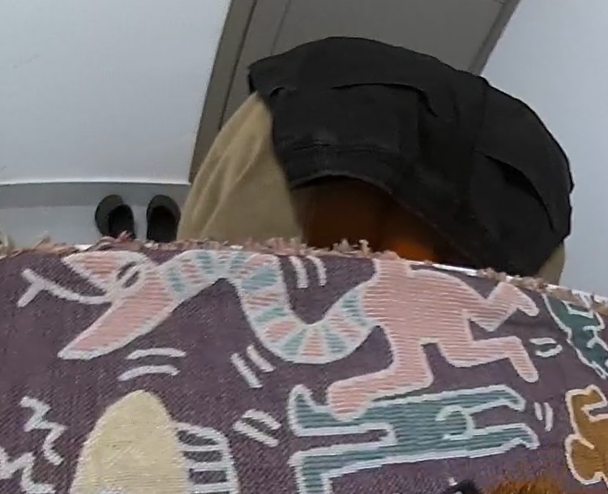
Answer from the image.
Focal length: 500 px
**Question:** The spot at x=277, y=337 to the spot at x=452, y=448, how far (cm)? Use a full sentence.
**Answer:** The Euclidean distance from the spot at x=277, y=337 to the spot at x=452, y=448 measures 16.3 centimeters.

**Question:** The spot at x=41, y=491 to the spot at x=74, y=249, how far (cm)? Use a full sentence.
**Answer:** The Euclidean distance from the spot at x=41, y=491 to the spot at x=74, y=249 measures 20.1 centimeters.

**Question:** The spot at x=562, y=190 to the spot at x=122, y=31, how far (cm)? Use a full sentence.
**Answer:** The Euclidean distance from the spot at x=562, y=190 to the spot at x=122, y=31 measures 128.3 centimeters.

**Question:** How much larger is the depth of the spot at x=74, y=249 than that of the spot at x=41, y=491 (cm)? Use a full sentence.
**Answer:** The depth offset of the spot at x=74, y=249 relative to the spot at x=41, y=491 is 14.3 centimeters.

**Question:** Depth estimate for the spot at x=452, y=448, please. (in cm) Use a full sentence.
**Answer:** From the viewpoint of this photo, the spot at x=452, y=448 is 34.3 centimeters away.

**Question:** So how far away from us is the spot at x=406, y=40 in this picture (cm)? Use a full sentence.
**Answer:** Relative to the camera, the spot at x=406, y=40 sits at a depth of 156.9 centimeters.

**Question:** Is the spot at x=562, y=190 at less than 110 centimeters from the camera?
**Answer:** Yes.

